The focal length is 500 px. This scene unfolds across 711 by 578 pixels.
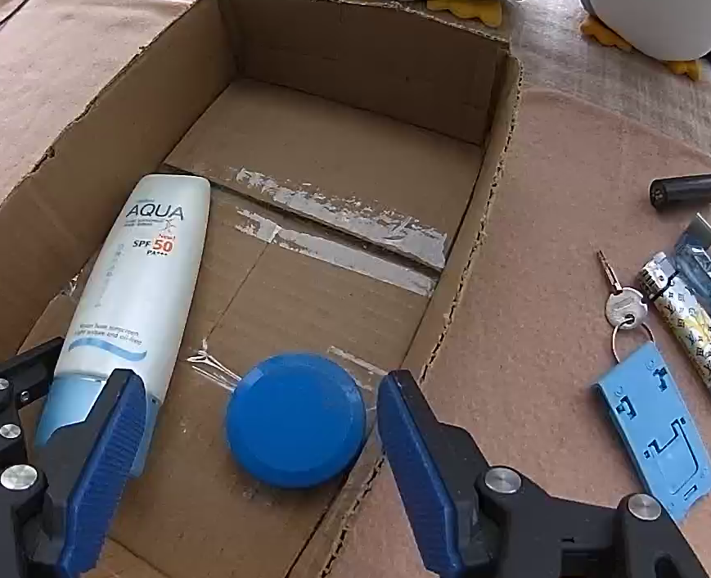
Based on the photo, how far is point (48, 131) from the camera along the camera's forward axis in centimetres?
26.7

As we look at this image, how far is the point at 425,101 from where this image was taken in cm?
24.3

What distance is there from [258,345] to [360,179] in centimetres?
9.3

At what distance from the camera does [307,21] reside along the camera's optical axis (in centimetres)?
23.1

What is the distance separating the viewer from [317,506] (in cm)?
17.2

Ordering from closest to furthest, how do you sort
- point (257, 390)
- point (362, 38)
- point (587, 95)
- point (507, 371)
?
point (257, 390), point (507, 371), point (362, 38), point (587, 95)

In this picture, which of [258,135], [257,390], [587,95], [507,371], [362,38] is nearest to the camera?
[257,390]

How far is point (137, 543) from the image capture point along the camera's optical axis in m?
0.16

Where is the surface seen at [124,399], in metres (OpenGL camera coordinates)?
(-0.046, -0.024, -0.094)

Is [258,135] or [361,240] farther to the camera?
[258,135]

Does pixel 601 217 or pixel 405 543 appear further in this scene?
pixel 601 217

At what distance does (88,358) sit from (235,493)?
0.240ft

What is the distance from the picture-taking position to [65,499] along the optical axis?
0.06 meters

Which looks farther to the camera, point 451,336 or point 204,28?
point 204,28

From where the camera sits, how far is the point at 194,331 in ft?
0.67

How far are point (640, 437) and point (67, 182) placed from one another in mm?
270

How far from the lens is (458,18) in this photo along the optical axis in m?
0.32

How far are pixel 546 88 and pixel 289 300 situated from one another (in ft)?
0.68

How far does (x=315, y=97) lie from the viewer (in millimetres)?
266

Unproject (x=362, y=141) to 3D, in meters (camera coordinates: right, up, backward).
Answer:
(0.005, 0.074, -0.249)

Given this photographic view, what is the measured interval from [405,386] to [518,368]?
11.4 cm

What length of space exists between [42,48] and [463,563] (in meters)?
0.43

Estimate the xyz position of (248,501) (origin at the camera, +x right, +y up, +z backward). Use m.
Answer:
(-0.036, -0.079, -0.171)
